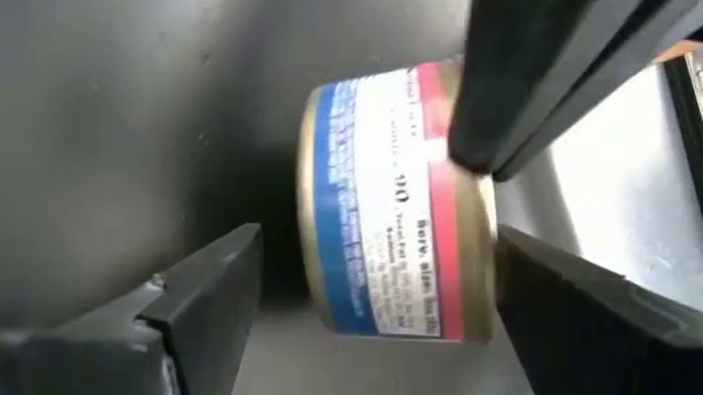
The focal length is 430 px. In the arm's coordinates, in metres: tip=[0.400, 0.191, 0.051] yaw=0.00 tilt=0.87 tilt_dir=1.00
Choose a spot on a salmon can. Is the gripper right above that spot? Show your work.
Salmon can: at (397, 212)
Spot straight below the gripper: (376, 246)
Offset right in the picture ≈ -0.004 m
Offset up in the picture ≈ 0.006 m
Picture right, in the arm's axes = (cos(yaw), sin(yaw)) = (cos(0.00), sin(0.00)) = (1.000, 0.000)
Picture up, in the arm's axes = (-sin(yaw), cos(yaw)) = (0.000, 1.000)
Move = offset right · picture right + offset up · picture up = -0.004 · (1.000, 0.000) + 0.006 · (0.000, 1.000) = (-0.004, 0.006) m
New position = tip + move = (0.400, 0.191) + (-0.004, 0.006) = (0.396, 0.197) m
Length of the move = √((-0.004)² + 0.006²) = 0.007 m
Lined up (within 0.02 m)? 0.007 < 0.02, so yes
